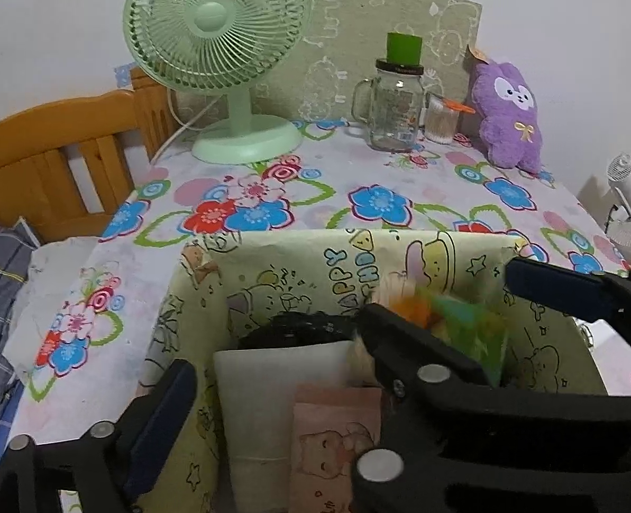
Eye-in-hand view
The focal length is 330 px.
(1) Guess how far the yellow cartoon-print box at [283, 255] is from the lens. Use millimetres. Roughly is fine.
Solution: Close to 163 mm.
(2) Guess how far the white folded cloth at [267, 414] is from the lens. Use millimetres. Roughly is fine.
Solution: Close to 134 mm.
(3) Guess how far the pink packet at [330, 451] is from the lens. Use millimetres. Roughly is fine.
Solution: Close to 124 mm.
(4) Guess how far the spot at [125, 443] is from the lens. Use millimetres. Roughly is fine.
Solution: Close to 61 mm.
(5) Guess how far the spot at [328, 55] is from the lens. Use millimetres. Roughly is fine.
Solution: Close to 491 mm.
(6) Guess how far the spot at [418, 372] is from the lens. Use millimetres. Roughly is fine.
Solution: Close to 69 mm.
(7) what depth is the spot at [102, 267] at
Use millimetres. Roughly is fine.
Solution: Maybe 276 mm.
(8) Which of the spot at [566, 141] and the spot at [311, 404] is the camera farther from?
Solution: The spot at [566, 141] is further.
